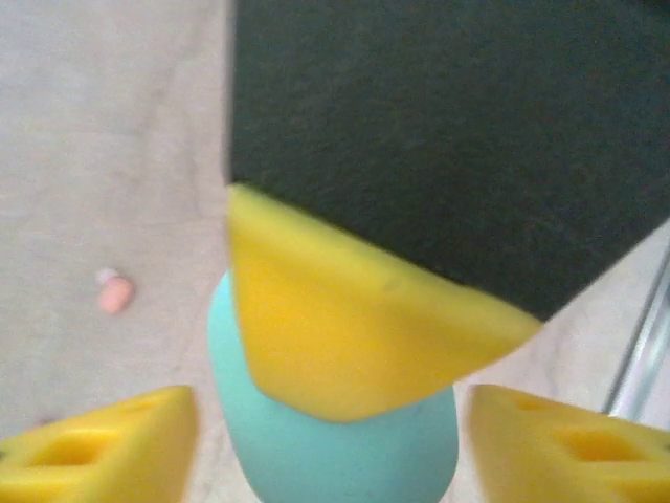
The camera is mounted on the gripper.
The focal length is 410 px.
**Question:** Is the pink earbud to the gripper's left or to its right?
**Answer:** Left

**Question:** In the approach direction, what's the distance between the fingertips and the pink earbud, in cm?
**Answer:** 13.6 centimetres

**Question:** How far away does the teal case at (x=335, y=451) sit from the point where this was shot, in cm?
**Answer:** 7.0 centimetres

